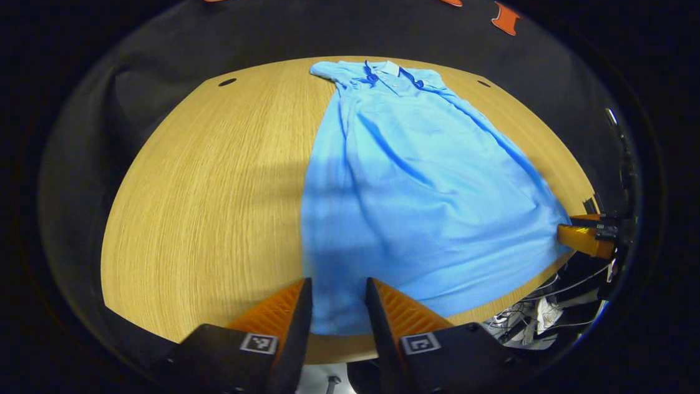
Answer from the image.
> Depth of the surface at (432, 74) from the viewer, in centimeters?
40.6
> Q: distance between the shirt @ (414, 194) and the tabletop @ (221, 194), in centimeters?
20.5
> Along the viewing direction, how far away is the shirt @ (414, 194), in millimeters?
184
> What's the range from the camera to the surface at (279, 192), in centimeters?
19.4
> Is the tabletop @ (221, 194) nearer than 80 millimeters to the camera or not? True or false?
false
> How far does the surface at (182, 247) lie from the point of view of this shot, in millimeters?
150
